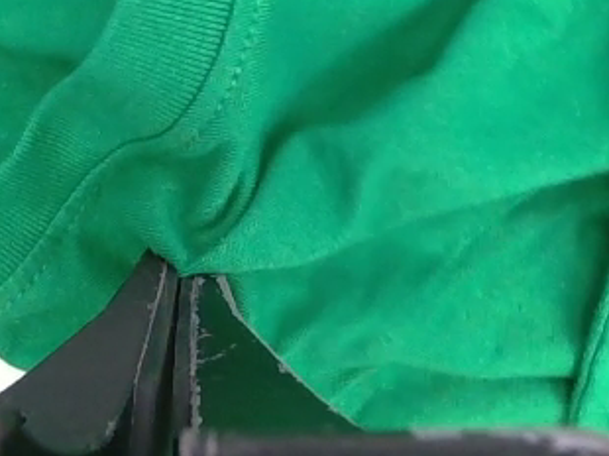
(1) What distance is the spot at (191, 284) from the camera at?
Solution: 12.3 centimeters or so.
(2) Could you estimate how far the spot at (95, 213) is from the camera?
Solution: The camera is 13.7 centimeters from the spot at (95, 213).
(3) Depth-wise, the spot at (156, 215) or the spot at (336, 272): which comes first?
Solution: Should be the spot at (156, 215).
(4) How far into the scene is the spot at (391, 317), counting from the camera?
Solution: About 16.2 centimeters.
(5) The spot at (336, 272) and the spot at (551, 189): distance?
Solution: I'd say 4.9 centimeters.
